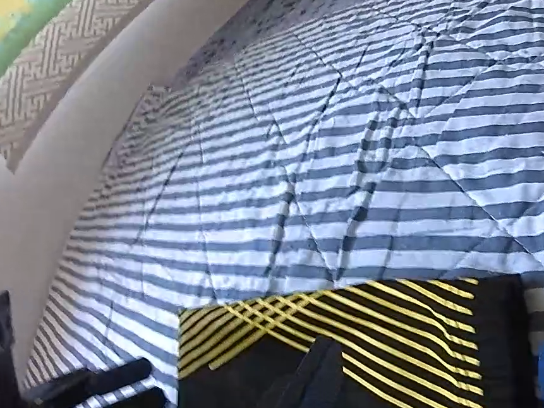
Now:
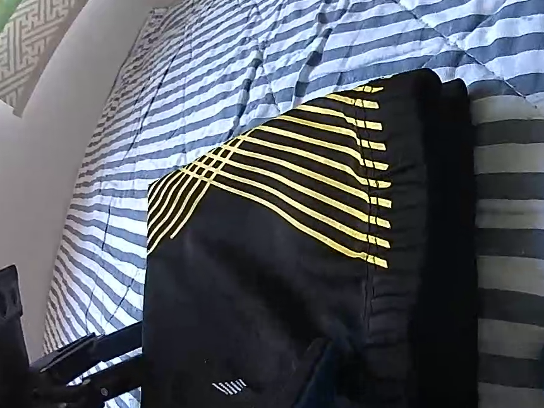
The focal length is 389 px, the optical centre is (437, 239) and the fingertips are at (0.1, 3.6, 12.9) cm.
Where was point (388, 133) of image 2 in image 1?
[481, 337]
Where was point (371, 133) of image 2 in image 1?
[462, 333]
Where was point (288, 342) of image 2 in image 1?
out of view
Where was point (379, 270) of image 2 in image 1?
out of view
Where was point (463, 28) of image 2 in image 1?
[511, 214]
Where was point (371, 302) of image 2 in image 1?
out of view
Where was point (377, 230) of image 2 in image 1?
out of view
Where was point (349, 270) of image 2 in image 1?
out of view
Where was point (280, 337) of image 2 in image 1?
out of view
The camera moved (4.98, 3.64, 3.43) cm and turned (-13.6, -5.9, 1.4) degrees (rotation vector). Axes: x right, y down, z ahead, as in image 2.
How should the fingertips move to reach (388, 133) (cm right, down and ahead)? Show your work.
Same point in image 1: (481, 337)
Lens distortion: small
Corrected for the turn = (481, 337) rotated by (13.6, 5.9, -1.4) degrees = (522, 242)
Parallax in x = 522 - 388 = 134 px
Pixels from centre = 522 - 437 = 85 px
Depth = (focal length * move right - pixels from centre * move ahead) / parallax = (389 * 4.98 - 85 * 3.43) / 134 = (1937.22 - 291.55) / 134 = 1645.67 / 134 = 12.3 cm
Right of the camera ~ -1.6 cm
Down from the camera ~ -3.5 cm
Offset = (right, down, depth) - fingertips = (-1.6, -3.5, 12.3) - (0.1, 3.6, 12.9) = (-1.7, -7.1, -0.6) cm
Between the fingers? no
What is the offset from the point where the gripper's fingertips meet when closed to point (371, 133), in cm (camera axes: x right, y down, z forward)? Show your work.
Same point in image 1: (462, 333)
Lens distortion: small
Corrected for the turn = (462, 333) rotated by (13.6, 5.9, -1.4) degrees = (503, 238)
Parallax in x = 503 - 371 = 132 px
Pixels from centre = 503 - 437 = 66 px
Depth = (focal length * move right - pixels from centre * move ahead) / parallax = (389 * 4.98 - 66 * 3.43) / 132 = (1937.22 - 226.38) / 132 = 1710.84 / 132 = 13.0 cm
Right of the camera ~ -2.3 cm
Down from the camera ~ -3.7 cm
Offset = (right, down, depth) - fingertips = (-2.3, -3.7, 13.0) - (0.1, 3.6, 12.9) = (-2.4, -7.3, 0.1) cm
Between the fingers? no
